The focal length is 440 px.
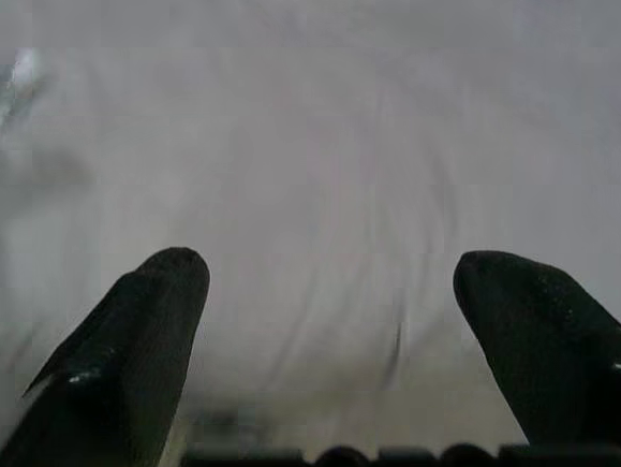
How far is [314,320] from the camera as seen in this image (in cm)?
30.9

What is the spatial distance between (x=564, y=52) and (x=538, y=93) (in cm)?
7.6

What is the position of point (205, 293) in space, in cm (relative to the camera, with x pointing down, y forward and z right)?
(1.4, 10.3, -2.5)

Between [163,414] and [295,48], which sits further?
[295,48]

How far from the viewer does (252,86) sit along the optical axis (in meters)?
0.431

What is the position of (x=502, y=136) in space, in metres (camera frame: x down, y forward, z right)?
(-0.086, 0.388, 0.171)

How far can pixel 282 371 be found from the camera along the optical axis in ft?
0.976

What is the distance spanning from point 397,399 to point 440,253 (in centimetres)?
11.1

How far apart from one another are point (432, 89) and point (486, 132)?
0.071 meters

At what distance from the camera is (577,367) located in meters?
0.063

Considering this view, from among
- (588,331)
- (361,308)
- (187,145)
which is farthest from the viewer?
(187,145)

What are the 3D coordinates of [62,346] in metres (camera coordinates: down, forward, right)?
(0.016, 0.062, -0.035)

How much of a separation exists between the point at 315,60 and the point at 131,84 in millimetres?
187

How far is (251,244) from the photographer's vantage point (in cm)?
33.8

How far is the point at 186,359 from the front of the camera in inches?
3.58

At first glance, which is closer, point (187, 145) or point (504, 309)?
point (504, 309)

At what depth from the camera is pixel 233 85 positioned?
1.415ft

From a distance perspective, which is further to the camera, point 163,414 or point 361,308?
point 361,308

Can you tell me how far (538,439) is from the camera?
0.073 m

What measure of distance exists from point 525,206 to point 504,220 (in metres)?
0.023

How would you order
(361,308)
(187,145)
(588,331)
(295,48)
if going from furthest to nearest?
1. (295,48)
2. (187,145)
3. (361,308)
4. (588,331)

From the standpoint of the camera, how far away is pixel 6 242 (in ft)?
1.114
